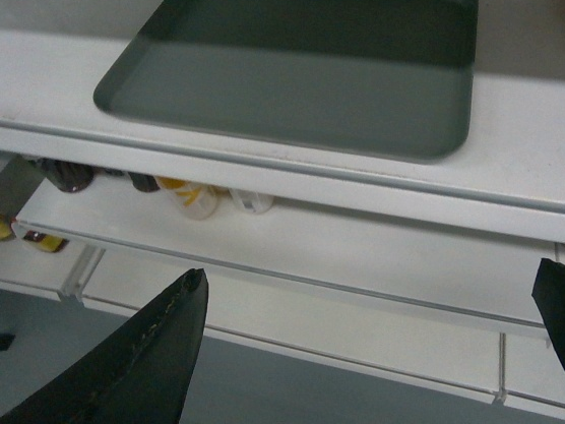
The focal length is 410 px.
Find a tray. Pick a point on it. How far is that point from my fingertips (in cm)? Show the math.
Where the fingertips would meet: at (368, 281), depth ≈ 10.1 cm
Tray: at (341, 62), depth ≈ 39.8 cm
Ahead = object depth - fingertip depth = 39.8 - 10.1 = 29.7 cm
Right of the fingertips ≈ 0.1 cm
Down from the fingertips ≈ -14.8 cm
Straight-line distance = sqrt(ahead^2 + right^2 + down^2) = sqrt(29.7^2 + 0.1^2 + (-14.8)^2) = 33.2 cm
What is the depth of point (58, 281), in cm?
88.0
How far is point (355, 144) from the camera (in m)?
0.336
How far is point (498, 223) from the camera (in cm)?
31.4
